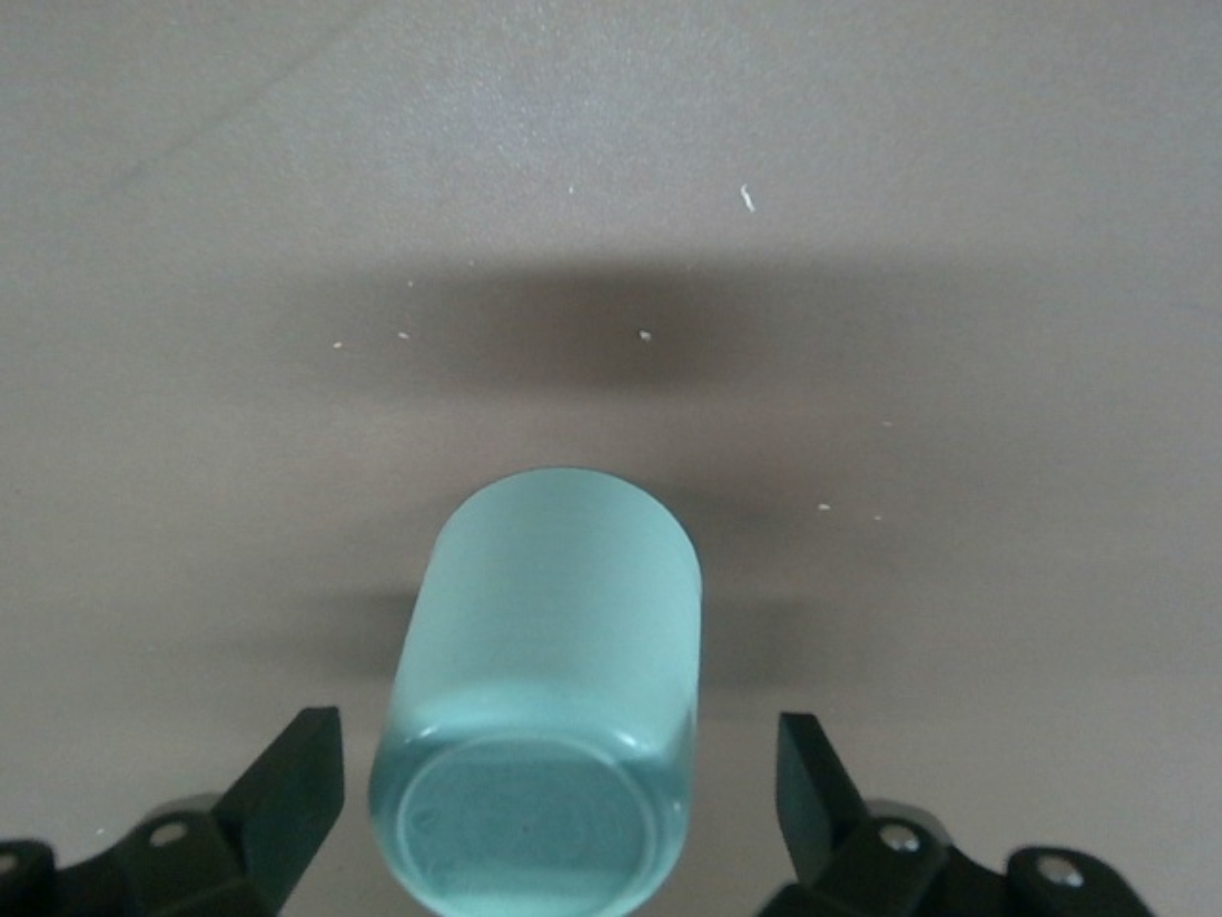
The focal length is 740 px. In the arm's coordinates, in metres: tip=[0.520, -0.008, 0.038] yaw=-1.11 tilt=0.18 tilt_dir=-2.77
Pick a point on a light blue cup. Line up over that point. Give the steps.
Light blue cup: at (531, 778)
Where the gripper would land: (567, 730)
Offset right in the picture ≈ -0.002 m
Offset up in the picture ≈ 0.020 m, ignoring height (the point only appears below the landing spot because of the viewpoint)
Picture right, in the arm's axes = (cos(yaw), sin(yaw)) = (cos(-1.11), sin(-1.11)) = (0.445, -0.896)
Picture up, in the arm's axes = (-sin(yaw), cos(yaw)) = (0.896, 0.445)
Move = offset right × picture right + offset up × picture up = -0.002 × (0.445, -0.896) + 0.020 × (0.896, 0.445) = (0.017, 0.011) m
New position = tip + move = (0.520, -0.008) + (0.017, 0.011) = (0.537, 0.003) m
Length of the move = √(0.017² + 0.011²) = 0.02025 m
Already lined up (within 0.02 m)? 0.02025 ≥ 0.02, so no
